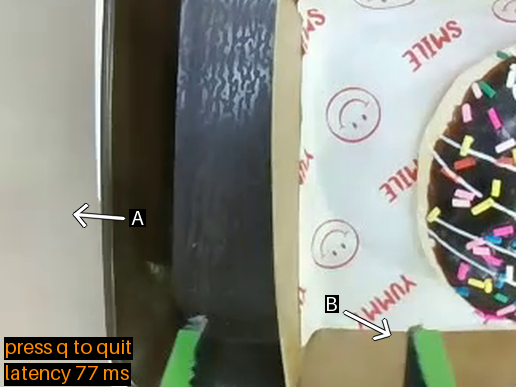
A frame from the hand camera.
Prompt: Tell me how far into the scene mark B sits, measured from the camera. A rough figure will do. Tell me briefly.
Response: Looks like 20 centimetres.

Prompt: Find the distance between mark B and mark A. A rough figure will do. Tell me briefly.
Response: Approximately 30 centimetres.

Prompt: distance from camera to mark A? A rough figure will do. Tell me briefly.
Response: 43 centimetres, roughly.

